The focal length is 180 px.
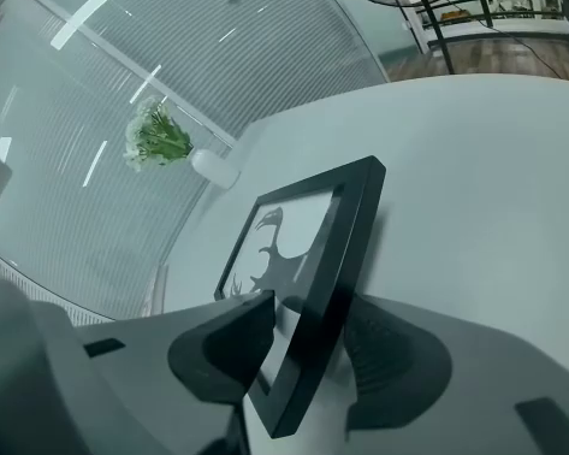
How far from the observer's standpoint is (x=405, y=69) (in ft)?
3.568

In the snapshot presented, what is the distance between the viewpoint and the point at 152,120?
30.2 cm

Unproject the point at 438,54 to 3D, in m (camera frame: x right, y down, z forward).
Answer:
(1.366, -1.542, 0.832)

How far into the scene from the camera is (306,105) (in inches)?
13.25

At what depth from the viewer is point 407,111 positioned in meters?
0.135

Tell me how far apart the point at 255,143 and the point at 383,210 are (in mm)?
437

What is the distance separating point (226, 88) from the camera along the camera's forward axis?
2.016 ft

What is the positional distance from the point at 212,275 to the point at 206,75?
2.459ft

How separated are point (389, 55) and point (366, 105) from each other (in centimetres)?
217.3

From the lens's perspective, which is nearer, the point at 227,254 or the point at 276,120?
the point at 227,254

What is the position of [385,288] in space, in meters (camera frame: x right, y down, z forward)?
(0.063, 0.041, 0.104)

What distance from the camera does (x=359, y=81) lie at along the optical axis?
2.768ft

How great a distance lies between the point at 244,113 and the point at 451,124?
0.785 meters

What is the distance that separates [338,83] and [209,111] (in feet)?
2.368

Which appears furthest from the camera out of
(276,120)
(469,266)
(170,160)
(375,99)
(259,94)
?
(259,94)

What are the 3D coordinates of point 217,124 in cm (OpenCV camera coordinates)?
(-28.8, -41.3, 66.0)

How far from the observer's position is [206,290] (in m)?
0.302

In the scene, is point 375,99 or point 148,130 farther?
point 148,130

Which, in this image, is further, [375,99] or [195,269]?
[195,269]

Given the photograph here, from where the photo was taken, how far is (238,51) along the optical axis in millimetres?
557

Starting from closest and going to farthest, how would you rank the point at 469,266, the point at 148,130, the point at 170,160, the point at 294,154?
the point at 469,266 → the point at 294,154 → the point at 148,130 → the point at 170,160

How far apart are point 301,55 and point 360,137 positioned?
888 mm

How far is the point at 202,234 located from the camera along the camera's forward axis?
0.462 meters
